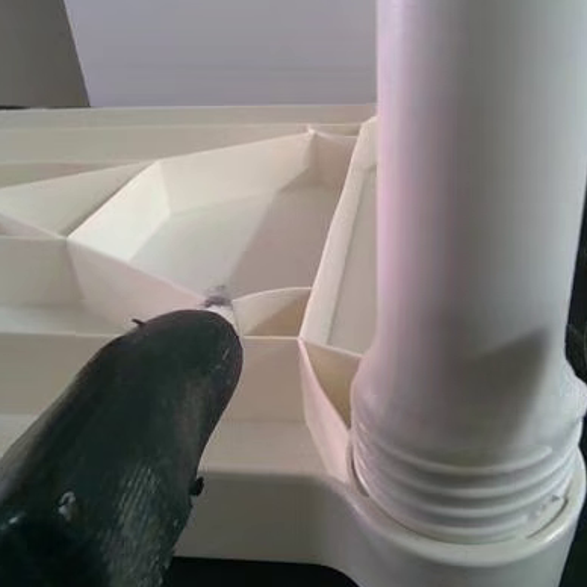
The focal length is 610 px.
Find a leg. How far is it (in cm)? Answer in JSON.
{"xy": [487, 183], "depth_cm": 8.4}
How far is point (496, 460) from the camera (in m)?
0.102
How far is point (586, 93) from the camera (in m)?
0.084
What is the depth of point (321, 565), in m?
0.146
